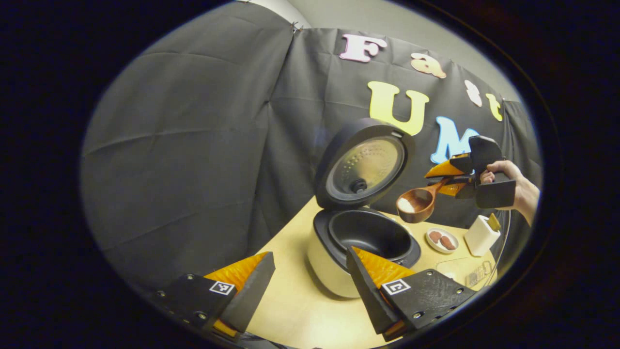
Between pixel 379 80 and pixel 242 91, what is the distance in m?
0.743

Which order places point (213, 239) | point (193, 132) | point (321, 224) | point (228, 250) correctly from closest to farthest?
1. point (321, 224)
2. point (193, 132)
3. point (213, 239)
4. point (228, 250)

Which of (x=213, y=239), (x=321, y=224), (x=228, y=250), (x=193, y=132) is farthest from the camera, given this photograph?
(x=228, y=250)

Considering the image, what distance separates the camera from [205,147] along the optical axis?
0.532 m

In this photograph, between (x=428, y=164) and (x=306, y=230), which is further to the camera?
(x=428, y=164)

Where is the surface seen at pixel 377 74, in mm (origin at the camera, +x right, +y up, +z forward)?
(384, 693, 639)

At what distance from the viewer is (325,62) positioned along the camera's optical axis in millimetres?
686

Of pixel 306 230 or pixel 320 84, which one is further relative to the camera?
pixel 320 84

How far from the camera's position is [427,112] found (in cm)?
60.5

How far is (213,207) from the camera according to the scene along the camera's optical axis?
0.622 metres

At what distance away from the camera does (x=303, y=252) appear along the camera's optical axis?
16.20 inches

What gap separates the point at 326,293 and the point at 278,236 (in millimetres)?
260

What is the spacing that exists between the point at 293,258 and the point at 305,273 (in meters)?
0.061

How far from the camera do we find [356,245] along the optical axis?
1.351 feet

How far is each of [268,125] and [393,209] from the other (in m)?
0.912

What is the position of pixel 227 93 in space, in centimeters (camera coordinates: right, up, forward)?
(-37.9, 44.5, 53.0)

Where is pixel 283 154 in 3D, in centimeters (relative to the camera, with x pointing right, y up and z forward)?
(-15.6, 16.4, 86.7)

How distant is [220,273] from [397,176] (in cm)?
44.7

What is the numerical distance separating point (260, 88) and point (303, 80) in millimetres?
255

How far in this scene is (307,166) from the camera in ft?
2.943

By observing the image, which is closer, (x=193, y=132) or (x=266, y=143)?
(x=193, y=132)

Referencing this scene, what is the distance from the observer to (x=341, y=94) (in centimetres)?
73.2

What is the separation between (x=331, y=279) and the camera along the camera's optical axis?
9.93 inches
